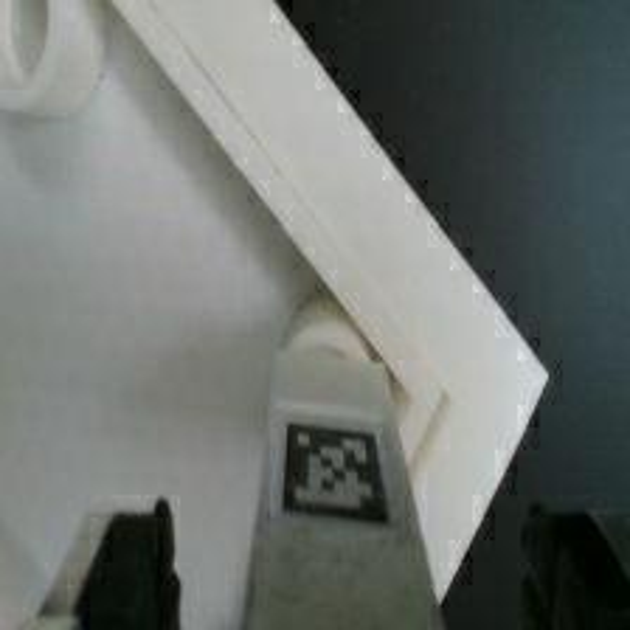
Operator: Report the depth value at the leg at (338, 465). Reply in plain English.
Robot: Maybe 7.8cm.
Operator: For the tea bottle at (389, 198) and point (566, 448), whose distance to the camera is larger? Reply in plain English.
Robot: This photo doesn't show any tea bottle.
